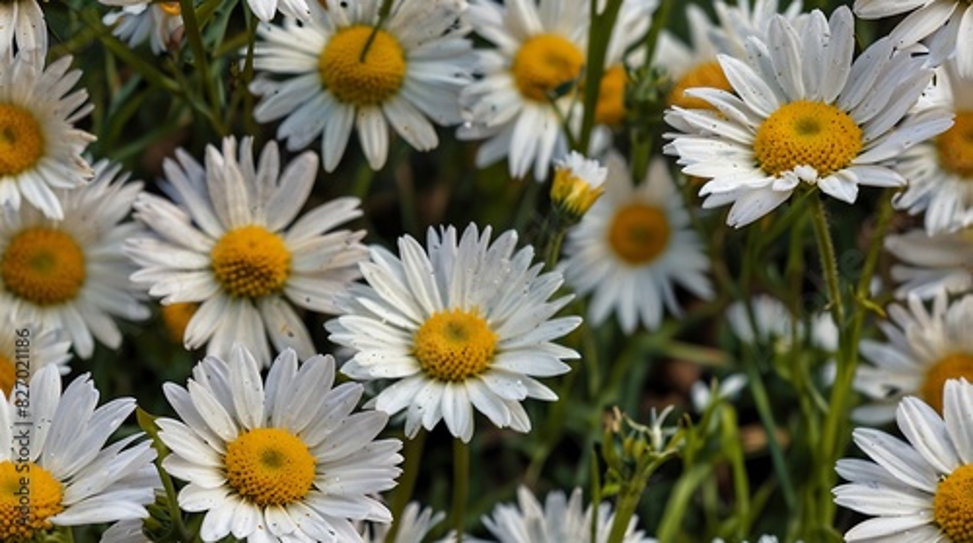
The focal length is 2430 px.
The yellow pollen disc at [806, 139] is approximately 2 cm in width.
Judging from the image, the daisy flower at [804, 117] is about 5 cm long.
